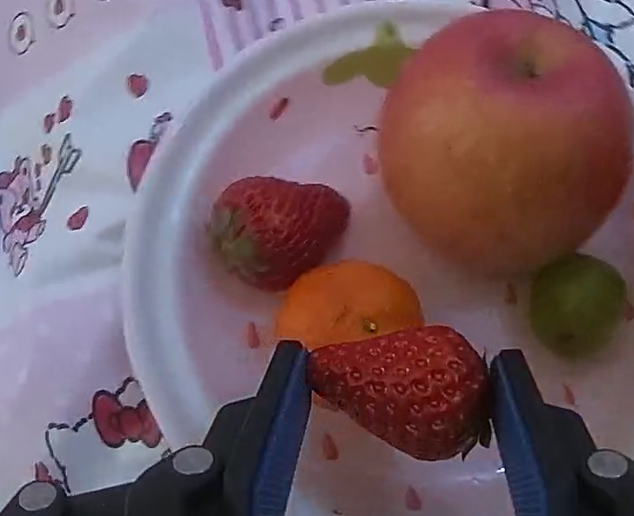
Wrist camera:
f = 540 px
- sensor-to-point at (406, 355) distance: 11 cm.
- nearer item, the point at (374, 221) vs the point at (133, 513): The point at (133, 513).
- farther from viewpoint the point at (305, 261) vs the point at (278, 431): The point at (305, 261).
